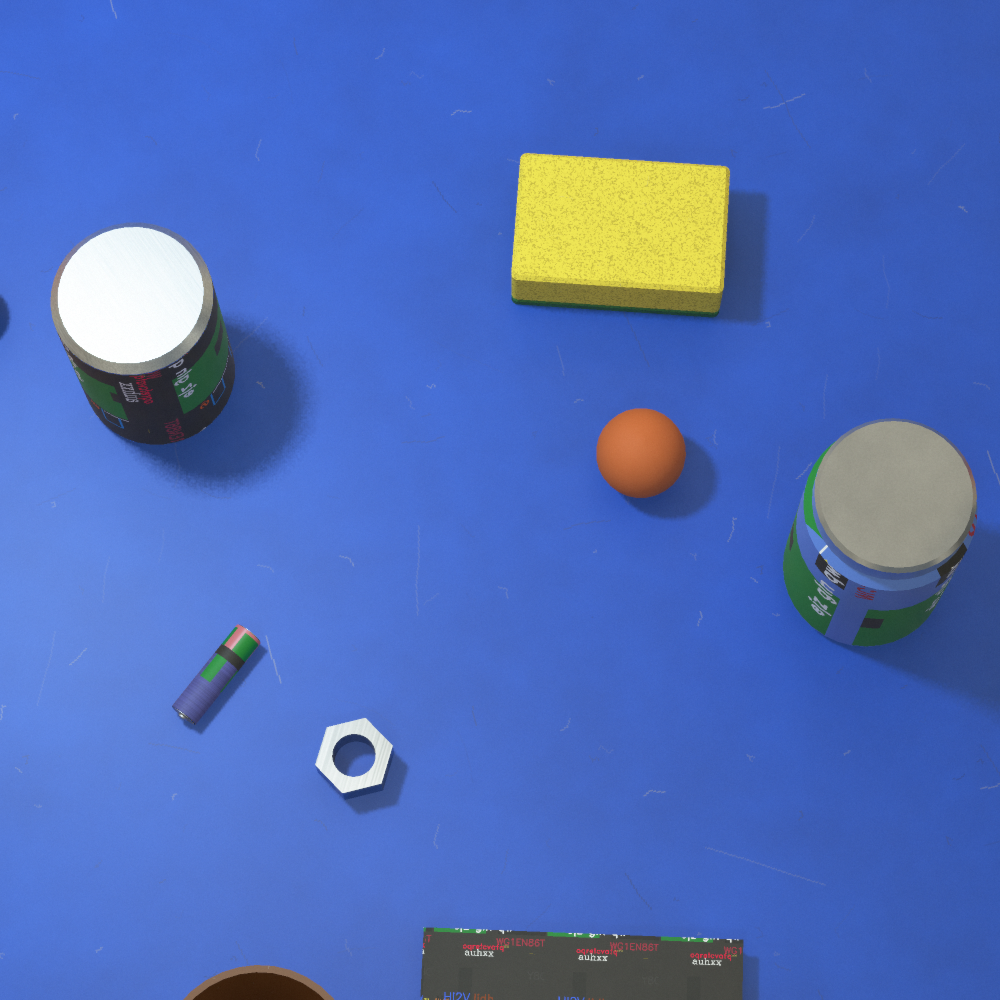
### The battery located at (216, 674) to the sponge located at (620, 235), how far? Answer in a sentence.
The distance separating the battery located at (216, 674) and the sponge located at (620, 235) is roughly 0.29 m.

### How far away does the nut located at (344, 737) sit from the point where this was shot? Answer in a sentence.
From where the picture was taken, the nut located at (344, 737) is about 1.30 m away.

### Range to the sponge located at (620, 235)? Answer in a sentence.
The depth at the sponge located at (620, 235) is 1.35 m.

